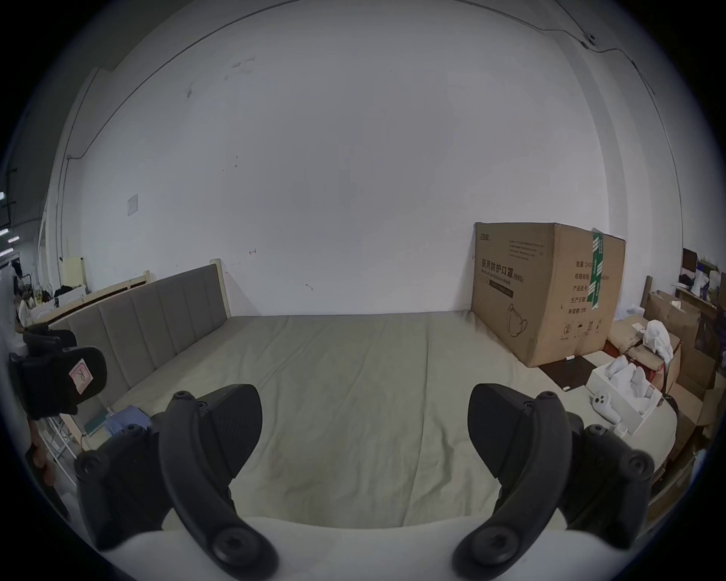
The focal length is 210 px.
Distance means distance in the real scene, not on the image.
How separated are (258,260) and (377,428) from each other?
107.8cm

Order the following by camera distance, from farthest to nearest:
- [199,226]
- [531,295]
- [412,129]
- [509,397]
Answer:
[199,226] > [412,129] > [531,295] > [509,397]

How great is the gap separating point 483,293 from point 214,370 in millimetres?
1254

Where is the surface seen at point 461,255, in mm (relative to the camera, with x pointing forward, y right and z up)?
(1080, 538, 191)

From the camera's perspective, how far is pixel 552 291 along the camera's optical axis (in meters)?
0.504

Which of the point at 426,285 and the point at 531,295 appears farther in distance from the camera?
the point at 426,285

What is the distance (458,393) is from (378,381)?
0.241m

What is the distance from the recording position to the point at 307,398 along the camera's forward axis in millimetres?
553

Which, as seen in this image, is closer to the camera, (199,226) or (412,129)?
(412,129)

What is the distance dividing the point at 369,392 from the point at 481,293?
783 millimetres

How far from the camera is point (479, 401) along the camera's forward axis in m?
0.087

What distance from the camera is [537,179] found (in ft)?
2.879

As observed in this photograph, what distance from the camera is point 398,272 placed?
3.697 feet

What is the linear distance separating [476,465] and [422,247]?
0.980 metres

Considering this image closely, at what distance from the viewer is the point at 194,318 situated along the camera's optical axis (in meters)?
0.895

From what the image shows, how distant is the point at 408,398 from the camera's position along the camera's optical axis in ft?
1.771

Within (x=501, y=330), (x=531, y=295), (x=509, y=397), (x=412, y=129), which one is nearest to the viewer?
(x=509, y=397)

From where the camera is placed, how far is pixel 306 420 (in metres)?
0.470

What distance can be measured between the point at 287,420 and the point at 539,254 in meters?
0.899

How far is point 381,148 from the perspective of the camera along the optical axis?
952 mm

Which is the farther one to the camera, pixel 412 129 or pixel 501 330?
pixel 412 129

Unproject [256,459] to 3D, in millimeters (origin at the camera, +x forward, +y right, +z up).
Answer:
(340, -234, -371)

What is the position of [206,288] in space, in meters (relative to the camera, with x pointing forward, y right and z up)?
(1.011, -0.885, 0.015)
